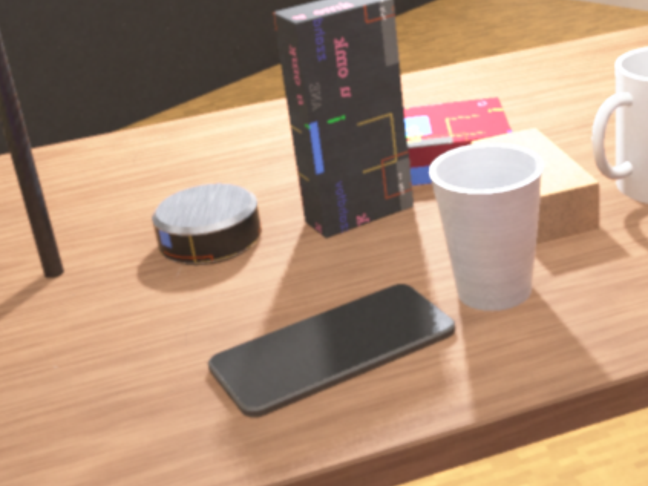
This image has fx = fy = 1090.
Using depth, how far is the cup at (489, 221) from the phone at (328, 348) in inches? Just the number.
5.4
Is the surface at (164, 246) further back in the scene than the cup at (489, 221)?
yes
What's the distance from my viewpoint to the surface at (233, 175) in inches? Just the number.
40.5
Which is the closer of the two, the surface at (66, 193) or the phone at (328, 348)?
phone at (328, 348)
